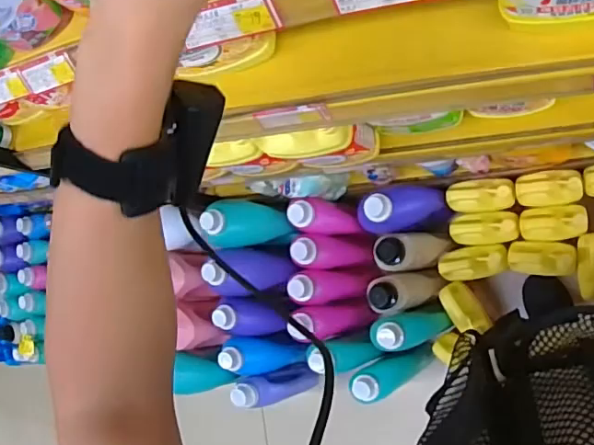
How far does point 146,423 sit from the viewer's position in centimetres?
30.0

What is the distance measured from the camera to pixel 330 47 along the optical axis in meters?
0.645

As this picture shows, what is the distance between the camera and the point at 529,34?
0.540 metres

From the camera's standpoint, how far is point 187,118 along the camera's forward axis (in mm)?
304

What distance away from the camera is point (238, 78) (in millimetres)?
723
